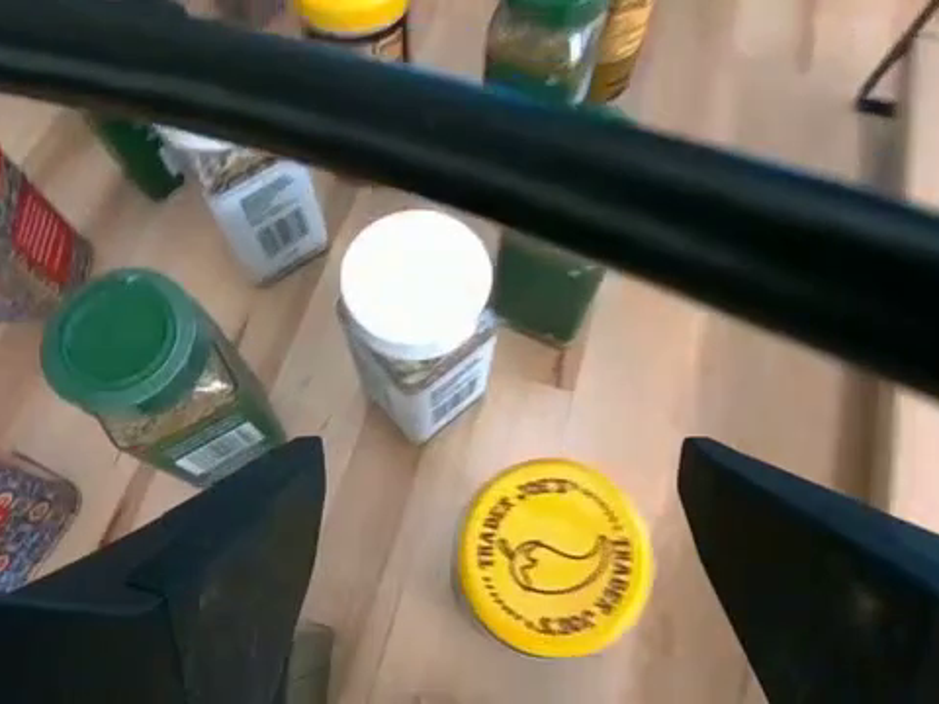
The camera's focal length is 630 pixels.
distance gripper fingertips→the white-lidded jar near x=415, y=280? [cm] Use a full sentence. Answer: The separation between the fingertips and the white-lidded jar near x=415, y=280 measures 8.9 cm.
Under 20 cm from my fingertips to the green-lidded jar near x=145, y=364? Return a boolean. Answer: True
